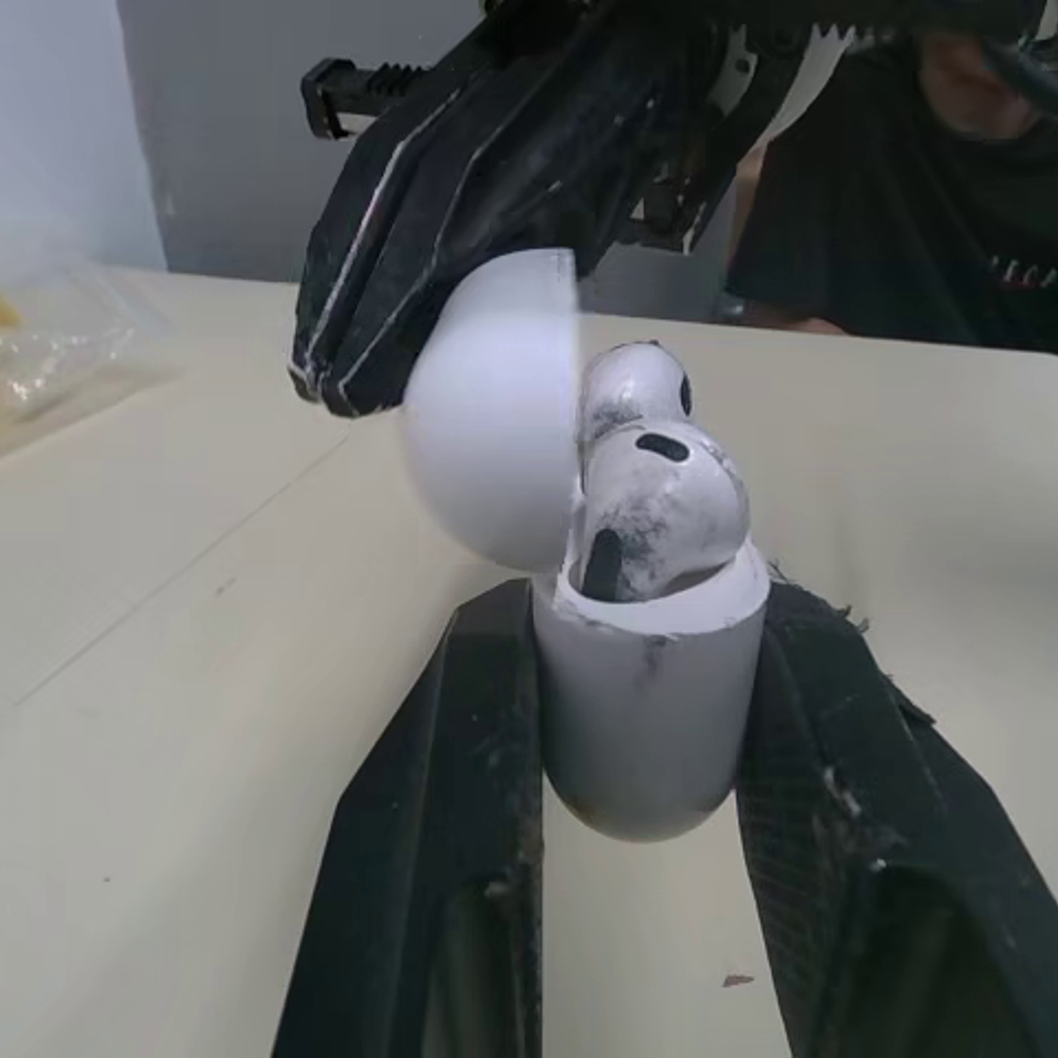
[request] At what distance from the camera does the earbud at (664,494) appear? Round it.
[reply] 7cm
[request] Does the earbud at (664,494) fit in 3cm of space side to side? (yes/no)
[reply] yes
